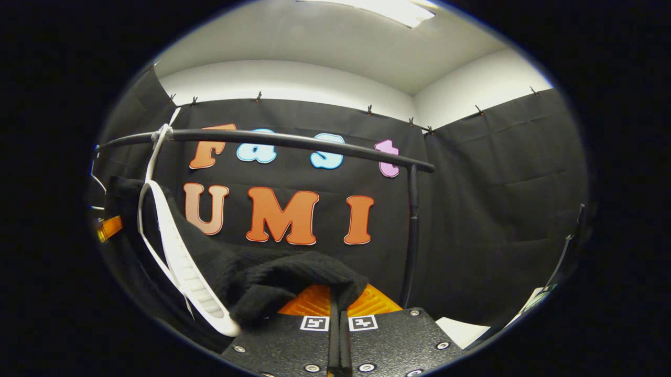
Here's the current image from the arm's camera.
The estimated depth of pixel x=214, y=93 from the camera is 115.2 cm.
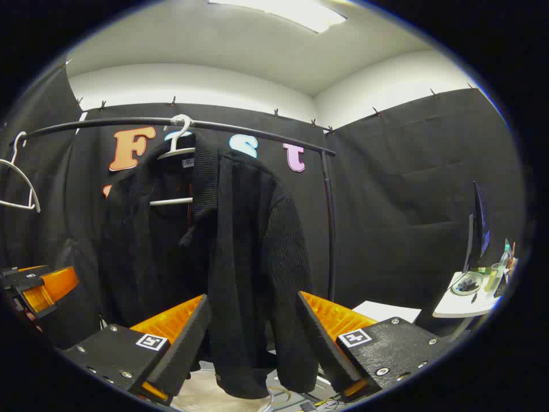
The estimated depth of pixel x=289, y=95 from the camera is 250.2 cm.
